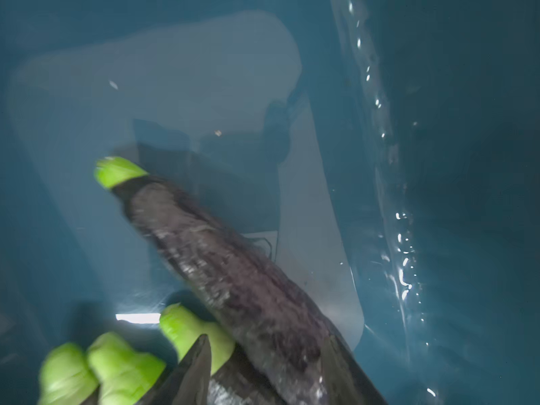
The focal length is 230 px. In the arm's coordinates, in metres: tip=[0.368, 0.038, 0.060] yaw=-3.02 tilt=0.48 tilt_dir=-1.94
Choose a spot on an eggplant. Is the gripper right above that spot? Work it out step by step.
Eggplant: at (272, 318)
Where the gripper would land: (265, 340)
Offset right in the image ≈ 0.004 m
Offset up in the image ≈ 0.008 m
Image right, in the arm's axes = (cos(yaw), sin(yaw)) = (cos(-3.02), sin(-3.02)) = (-0.993, -0.121)
Image up, in the arm's axes = (-sin(yaw), cos(yaw)) = (0.121, -0.993)
Move = offset right * image right + offset up * image up = 0.004 * (-0.993, -0.121) + 0.008 * (0.121, -0.993) = (-0.003, -0.008) m
Goal = tip + move = (0.368, 0.038) + (-0.003, -0.008) = (0.365, 0.030) m
Distance to move = sqrt((-0.003)^2 + (-0.008)^2) = 0.009 m
Lined up (within 0.02 m)? 0.009 < 0.02, so yes
